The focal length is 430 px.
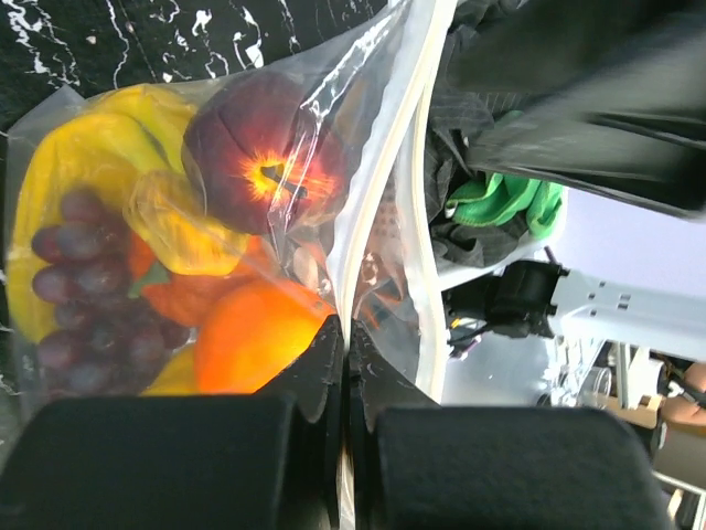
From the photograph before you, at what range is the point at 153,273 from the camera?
0.20 meters

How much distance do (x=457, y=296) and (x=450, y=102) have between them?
0.977 ft

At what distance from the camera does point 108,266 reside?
0.20 meters

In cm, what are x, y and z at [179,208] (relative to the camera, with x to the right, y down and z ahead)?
(-8.0, -2.8, 19.5)

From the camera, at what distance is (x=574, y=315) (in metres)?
0.46

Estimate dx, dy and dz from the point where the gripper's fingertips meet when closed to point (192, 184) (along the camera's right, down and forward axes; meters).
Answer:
(-0.072, -0.057, 0.046)

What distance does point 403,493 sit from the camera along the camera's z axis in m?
0.03

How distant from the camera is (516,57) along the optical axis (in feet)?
0.61

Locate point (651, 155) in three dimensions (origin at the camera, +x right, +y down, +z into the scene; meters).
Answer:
(0.112, -0.043, 0.160)

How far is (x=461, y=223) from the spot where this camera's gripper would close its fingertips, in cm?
27.3

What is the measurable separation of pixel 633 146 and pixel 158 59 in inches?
11.82

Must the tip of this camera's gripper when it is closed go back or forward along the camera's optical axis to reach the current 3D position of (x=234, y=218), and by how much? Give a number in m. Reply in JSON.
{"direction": "forward", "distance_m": 0.039}

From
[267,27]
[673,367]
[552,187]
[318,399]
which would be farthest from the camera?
[673,367]

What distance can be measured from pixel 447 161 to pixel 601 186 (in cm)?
16.9

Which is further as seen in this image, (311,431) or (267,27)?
(267,27)

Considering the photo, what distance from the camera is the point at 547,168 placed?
17.7cm

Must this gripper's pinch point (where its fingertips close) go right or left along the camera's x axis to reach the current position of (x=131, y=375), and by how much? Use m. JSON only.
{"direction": "left", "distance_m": 0.102}

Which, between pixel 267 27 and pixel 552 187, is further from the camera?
pixel 552 187

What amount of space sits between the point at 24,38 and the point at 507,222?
0.42 m

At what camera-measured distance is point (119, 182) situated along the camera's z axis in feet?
0.67

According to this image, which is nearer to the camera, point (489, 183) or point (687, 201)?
point (687, 201)

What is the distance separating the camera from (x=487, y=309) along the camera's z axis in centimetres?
52.6

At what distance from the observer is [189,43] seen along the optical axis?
1.036ft

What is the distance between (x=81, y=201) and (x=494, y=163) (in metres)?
0.19

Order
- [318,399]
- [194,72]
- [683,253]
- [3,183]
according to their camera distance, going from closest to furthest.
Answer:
[318,399] < [3,183] < [194,72] < [683,253]

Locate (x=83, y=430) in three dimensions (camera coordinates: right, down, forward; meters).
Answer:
(-0.021, 0.012, 0.032)

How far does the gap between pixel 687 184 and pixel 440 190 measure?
19.4cm
